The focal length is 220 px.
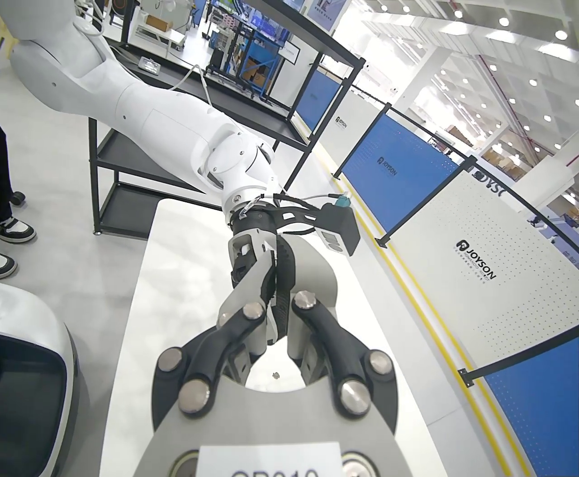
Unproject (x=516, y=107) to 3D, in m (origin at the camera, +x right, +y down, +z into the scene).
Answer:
(3.562, -1.844, 3.170)

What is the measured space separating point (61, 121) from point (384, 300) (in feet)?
6.86

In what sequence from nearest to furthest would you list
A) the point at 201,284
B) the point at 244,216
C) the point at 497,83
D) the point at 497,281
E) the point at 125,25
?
the point at 244,216 → the point at 201,284 → the point at 125,25 → the point at 497,281 → the point at 497,83

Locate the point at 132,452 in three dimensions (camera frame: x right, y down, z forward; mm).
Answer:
(-176, 257, 220)

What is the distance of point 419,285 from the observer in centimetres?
151.5

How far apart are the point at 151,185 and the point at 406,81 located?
400.7cm

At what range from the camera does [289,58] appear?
6.354 ft

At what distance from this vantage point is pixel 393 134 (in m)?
1.72

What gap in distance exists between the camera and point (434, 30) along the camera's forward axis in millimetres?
2748

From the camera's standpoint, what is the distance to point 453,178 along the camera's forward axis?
4.634 feet

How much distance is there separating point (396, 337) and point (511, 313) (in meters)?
0.64

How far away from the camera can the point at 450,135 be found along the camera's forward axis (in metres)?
3.64

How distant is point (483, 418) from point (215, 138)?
194.3cm

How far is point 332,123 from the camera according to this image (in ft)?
6.84

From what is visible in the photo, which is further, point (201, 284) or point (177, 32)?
point (177, 32)

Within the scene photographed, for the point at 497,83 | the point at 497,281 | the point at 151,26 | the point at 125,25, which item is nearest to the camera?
the point at 125,25

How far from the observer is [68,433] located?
352 millimetres

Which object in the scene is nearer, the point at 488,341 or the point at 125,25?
the point at 125,25

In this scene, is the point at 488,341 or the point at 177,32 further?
the point at 177,32

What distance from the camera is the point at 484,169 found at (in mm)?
1331

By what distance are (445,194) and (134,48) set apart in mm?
1757

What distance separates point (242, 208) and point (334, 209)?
11.0 cm

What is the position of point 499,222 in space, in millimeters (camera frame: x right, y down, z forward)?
(1217, -20, 1218)
